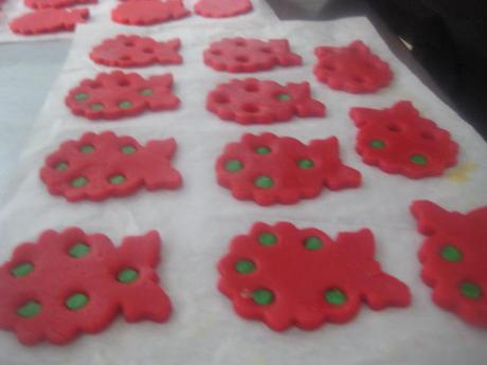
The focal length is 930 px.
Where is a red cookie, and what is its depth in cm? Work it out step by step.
Location: (305, 277)
Edges: (218, 269), (407, 288)
Apparent size = √((407 − 218)² + (288 − 269)²) = 190 px
Physical size ≈ 8.3 cm
Distance = focal length × physical size ÷ apparent size = 930 × 8.3 ÷ 190 = 40.6 cm
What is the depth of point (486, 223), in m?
0.43
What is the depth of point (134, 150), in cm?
48.3
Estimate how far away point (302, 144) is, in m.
0.49
